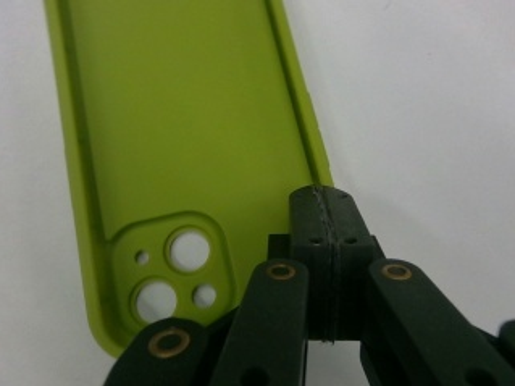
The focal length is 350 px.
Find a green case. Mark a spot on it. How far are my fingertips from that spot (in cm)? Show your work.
Where the fingertips would meet: at (316, 213), depth ~ 11.2 cm
Green case: at (194, 147), depth ~ 10.1 cm
Forward = object depth - fingertip depth = 10.1 - 11.2 = -1.1 cm
Right of the fingertips ~ -3.6 cm
Down from the fingertips ~ -2.0 cm
Distance = sqrt(forward**2 + right**2 + down**2) = sqrt((-1.1)**2 + (-3.6)**2 + (-2.0)**2) = 4.3 cm
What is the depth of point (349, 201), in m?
0.089
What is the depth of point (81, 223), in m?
0.109
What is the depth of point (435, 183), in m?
0.127
